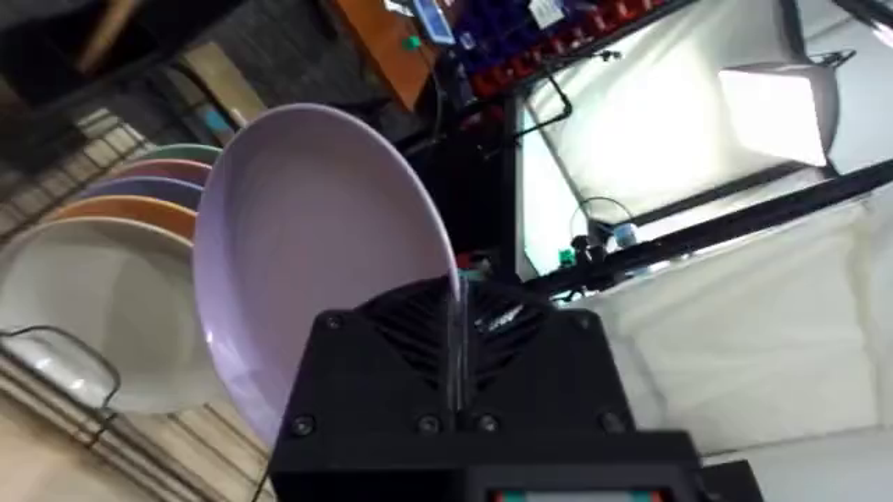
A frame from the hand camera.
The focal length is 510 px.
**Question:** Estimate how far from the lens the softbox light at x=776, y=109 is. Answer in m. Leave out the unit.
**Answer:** 2.371

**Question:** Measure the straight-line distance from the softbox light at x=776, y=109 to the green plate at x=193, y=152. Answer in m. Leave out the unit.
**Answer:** 2.663

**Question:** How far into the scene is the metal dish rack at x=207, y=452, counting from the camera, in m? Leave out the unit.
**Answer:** 0.480

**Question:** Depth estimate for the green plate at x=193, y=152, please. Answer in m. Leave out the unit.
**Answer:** 0.411

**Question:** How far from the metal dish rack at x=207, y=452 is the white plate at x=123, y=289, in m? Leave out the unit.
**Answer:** 0.197

